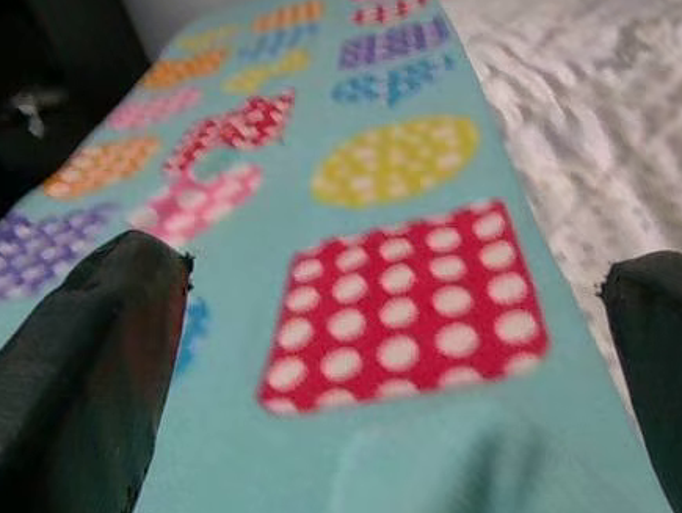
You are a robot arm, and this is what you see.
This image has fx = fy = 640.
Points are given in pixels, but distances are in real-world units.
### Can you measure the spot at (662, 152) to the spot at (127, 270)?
Roughly 14.9 in in a straight line.

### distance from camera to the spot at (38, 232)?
Around 22.3 in.

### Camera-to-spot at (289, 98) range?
The depth is 27.0 in.

